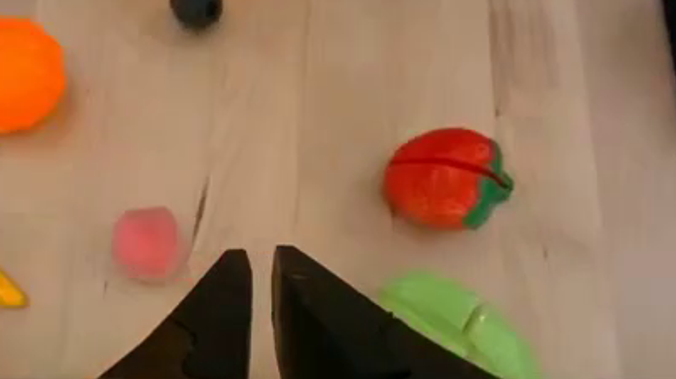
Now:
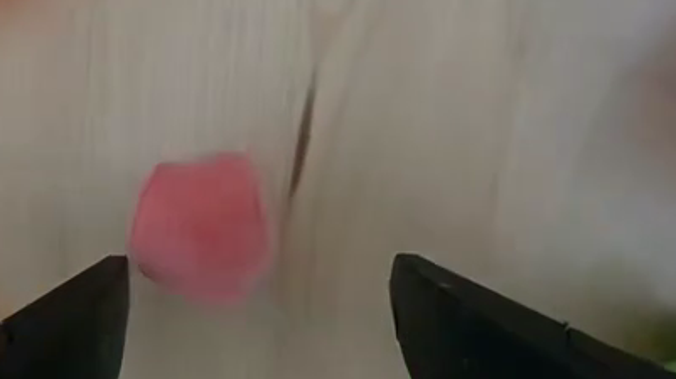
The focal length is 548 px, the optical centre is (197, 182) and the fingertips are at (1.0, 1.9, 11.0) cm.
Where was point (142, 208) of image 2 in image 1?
[116, 230]
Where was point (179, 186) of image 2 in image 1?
[136, 220]
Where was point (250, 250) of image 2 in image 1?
[171, 254]
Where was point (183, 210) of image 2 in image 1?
[138, 233]
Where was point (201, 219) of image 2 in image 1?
[147, 235]
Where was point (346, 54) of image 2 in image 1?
[223, 169]
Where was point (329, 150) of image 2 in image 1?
[214, 213]
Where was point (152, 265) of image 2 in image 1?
[122, 259]
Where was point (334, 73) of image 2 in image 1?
[217, 177]
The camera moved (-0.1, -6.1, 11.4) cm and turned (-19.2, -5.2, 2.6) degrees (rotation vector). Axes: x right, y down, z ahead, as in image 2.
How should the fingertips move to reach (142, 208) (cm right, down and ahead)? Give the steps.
Match in image 1: (116, 230)
Lens distortion: small
Without the rotation = (116, 230) rotated by (19.2, 5.2, -2.6) degrees = (163, 46)
Shift in y = 46 - 208 = -162 px
Pixels from centre = 46 - 182 = -136 px
Depth = (focal length · move down - pixels from centre · move ahead) / shift = (548 · (-6.1) - (-136) · 11.4) / (-162) = (-3342.8 - (-1550.4)) / (-162) = -1792.4 / (-162) = 11.1 cm
Right of the camera = (x - centre x) · depth / focal length = (142 - 197) · 11.1 / 548 = -1.1 cm
Down from the camera = (y - centre y) · depth / focal length = (208 - 182) · 11.1 / 548 = 0.5 cm
Offset = (right, down, depth) - fingertips = (-1.1, 0.5, 11.1) - (1.0, 1.9, 11.0) = (-2.1, -1.4, 0.1) cm
Between the fingers? maybe
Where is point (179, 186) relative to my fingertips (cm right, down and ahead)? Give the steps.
Match in image 1: (136, 220)
Lens distortion: small
Without the rotation = (136, 220) rotated by (19.2, 5.2, -2.6) degrees = (183, 35)
Shift in y = 35 - 186 = -151 px
Pixels from centre = 35 - 182 = -147 px
Depth = (focal length · move down - pixels from centre · move ahead) / shift = (548 · (-6.1) - (-147) · 11.4) / (-151) = (-3342.8 - (-1675.8)) / (-151) = -1667 / (-151) = 11.0 cm
Right of the camera = (x - centre x) · depth / focal length = (179 - 197) · 11.0 / 548 = -0.4 cm
Down from the camera = (y - centre y) · depth / focal length = (186 - 182) · 11.0 / 548 = 0.1 cm
Offset = (right, down, depth) - fingertips = (-0.4, 0.1, 11.0) - (1.0, 1.9, 11.0) = (-1.4, -1.8, 0.0) cm
Between the fingers? maybe
